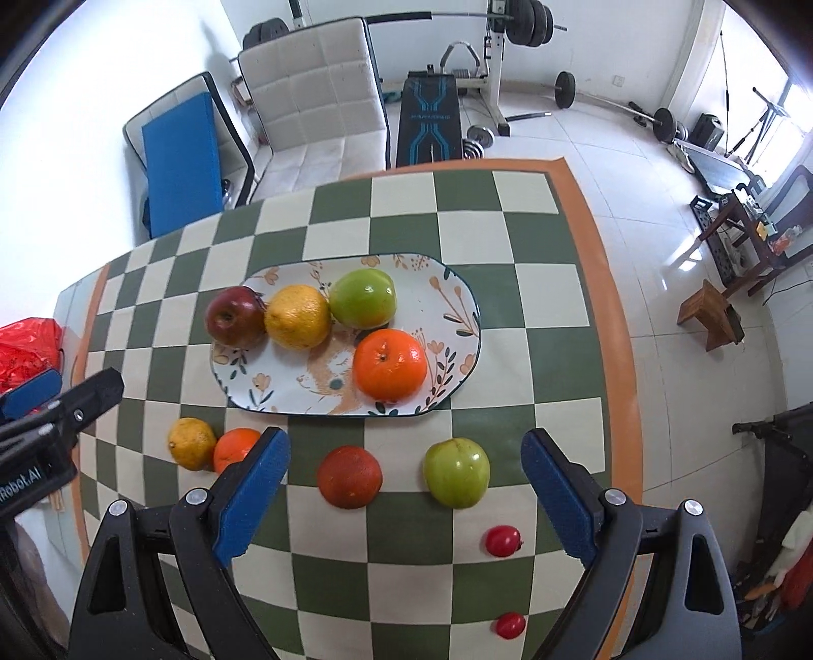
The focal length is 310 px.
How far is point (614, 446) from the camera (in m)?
0.249
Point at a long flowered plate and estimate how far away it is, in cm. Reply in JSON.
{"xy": [457, 300], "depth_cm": 28.9}
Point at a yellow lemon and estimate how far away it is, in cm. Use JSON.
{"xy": [299, 317], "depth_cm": 25.2}
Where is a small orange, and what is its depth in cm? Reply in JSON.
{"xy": [234, 449], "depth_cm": 24.1}
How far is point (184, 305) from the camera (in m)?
0.350
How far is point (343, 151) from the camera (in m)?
0.820
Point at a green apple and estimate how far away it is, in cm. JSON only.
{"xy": [364, 299], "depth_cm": 26.0}
